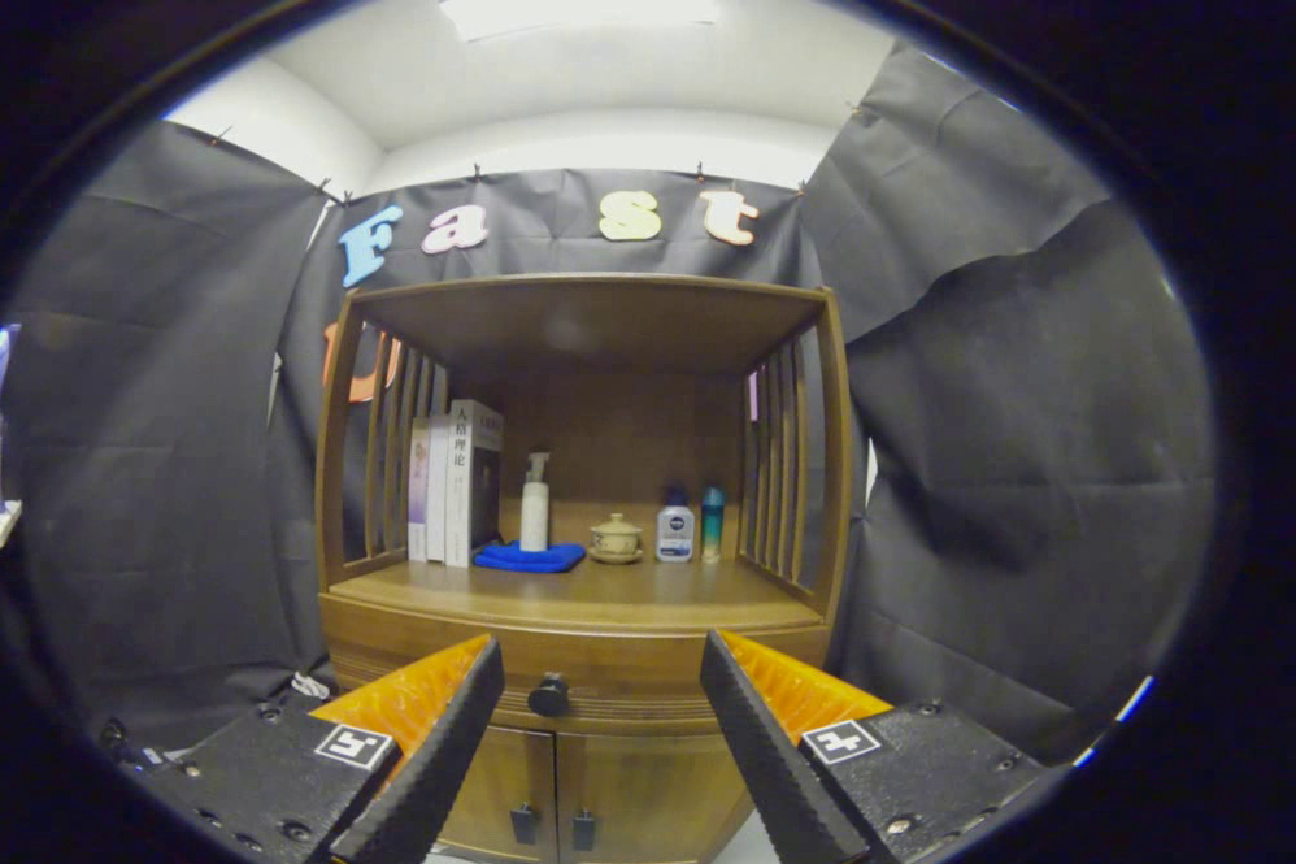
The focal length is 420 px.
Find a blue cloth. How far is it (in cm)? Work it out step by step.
Pixel: (501, 556)
Edges: (474, 558), (582, 558)
Apparent span = 582 - 474 = 108 px
Actual span ≈ 15.7 cm
Distance = focal length · actual span / apparent span = 420 · 15.7 / 108 = 61.1 cm
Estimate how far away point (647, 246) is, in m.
1.06
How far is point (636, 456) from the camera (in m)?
0.70
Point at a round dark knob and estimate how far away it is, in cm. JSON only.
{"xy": [547, 699], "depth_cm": 30.9}
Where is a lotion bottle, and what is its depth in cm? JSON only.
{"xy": [535, 491], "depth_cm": 66.4}
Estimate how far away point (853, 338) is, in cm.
92.0
